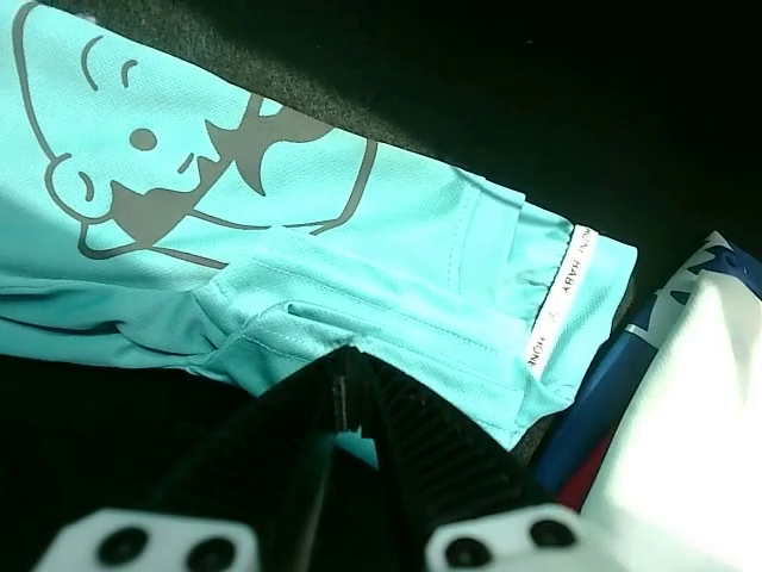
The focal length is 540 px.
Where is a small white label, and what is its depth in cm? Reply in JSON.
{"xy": [560, 298], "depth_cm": 23.6}
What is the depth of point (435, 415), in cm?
10.9
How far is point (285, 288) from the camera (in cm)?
21.5
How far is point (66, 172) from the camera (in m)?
0.21
